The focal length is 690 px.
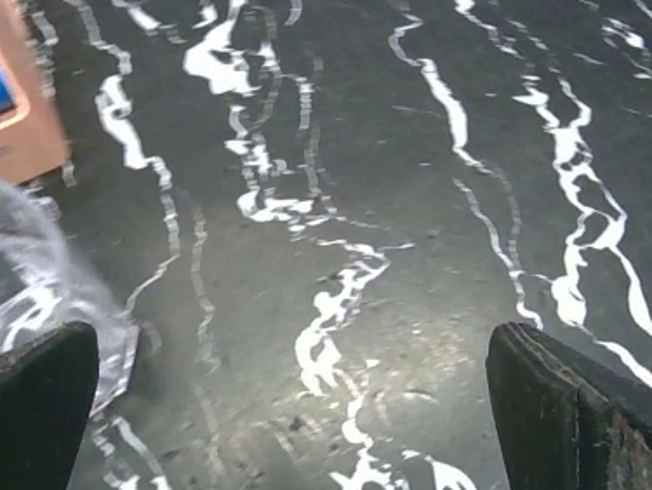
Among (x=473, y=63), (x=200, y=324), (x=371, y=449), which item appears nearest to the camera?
(x=371, y=449)

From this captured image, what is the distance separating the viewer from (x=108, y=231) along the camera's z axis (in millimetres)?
304

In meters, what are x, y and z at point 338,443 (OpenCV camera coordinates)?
(0.005, 0.079, 0.268)

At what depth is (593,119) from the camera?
0.306 meters

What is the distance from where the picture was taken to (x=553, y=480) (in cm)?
11.0

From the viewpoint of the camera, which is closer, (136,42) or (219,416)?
(219,416)

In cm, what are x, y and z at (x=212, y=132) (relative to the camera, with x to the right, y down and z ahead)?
(-5.2, -5.2, 31.7)

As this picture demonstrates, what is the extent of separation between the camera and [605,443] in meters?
0.091

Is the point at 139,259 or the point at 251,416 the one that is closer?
the point at 251,416

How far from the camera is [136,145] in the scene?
0.317 m

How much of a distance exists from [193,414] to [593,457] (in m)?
0.206

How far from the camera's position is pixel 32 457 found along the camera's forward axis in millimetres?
114

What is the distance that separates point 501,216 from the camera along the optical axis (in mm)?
294

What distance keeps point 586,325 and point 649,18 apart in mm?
154

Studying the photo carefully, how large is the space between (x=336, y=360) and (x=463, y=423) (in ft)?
0.184

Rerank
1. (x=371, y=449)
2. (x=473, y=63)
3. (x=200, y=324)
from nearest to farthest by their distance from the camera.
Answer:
(x=371, y=449)
(x=200, y=324)
(x=473, y=63)

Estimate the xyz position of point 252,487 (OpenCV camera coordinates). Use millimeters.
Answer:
(-29, 95, 265)

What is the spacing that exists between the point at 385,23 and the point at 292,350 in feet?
0.533

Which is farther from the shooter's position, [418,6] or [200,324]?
[418,6]

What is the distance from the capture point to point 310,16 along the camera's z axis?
0.334 meters

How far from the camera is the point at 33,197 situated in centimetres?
31.3

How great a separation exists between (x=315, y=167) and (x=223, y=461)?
13.1 cm
